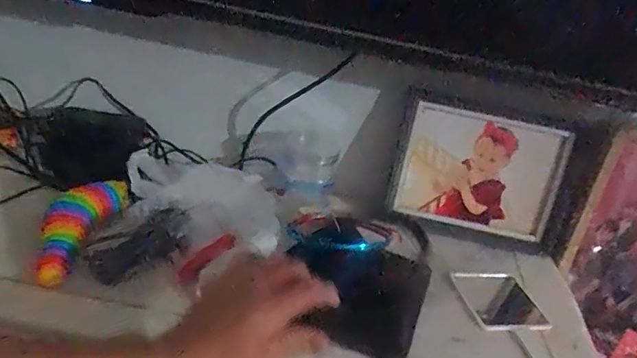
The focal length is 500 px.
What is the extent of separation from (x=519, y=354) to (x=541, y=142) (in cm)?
26.9

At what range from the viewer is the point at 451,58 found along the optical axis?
2.011 ft

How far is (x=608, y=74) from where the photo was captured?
1.936 ft

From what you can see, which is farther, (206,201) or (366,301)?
(206,201)

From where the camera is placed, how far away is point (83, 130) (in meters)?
0.686

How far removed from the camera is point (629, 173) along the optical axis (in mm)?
619

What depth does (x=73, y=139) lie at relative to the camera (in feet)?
2.264

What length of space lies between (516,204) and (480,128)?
110mm

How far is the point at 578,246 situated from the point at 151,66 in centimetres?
66.5

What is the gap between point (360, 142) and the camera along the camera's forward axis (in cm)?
68.0

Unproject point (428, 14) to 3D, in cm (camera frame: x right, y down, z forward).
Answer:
(12.6, -18.8, 57.7)

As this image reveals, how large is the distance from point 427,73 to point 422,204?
0.170m

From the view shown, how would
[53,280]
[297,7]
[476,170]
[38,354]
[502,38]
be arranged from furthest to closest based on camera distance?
1. [476,170]
2. [502,38]
3. [297,7]
4. [53,280]
5. [38,354]

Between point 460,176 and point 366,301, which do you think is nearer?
point 366,301

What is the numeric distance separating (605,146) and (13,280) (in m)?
0.665

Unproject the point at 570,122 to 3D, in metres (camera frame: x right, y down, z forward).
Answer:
(0.311, -0.070, 0.621)

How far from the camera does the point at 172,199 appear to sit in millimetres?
557

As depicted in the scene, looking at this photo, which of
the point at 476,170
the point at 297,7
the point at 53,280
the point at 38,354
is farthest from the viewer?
the point at 476,170

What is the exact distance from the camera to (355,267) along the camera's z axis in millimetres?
519

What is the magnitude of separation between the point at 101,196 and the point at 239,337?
275 millimetres

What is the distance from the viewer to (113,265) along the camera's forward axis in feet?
1.658

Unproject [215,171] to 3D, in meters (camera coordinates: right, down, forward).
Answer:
(-0.120, -0.009, 0.587)

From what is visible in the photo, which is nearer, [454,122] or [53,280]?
[53,280]
